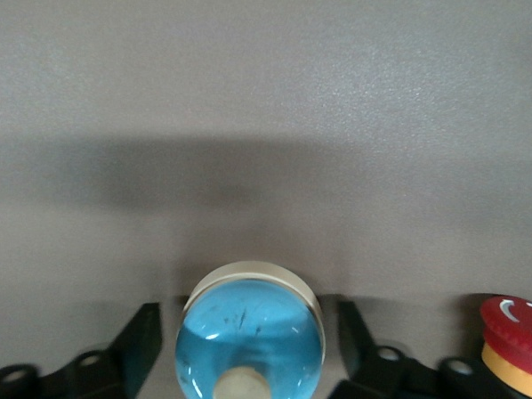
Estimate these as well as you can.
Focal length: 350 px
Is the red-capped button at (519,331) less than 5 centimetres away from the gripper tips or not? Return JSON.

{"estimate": false}

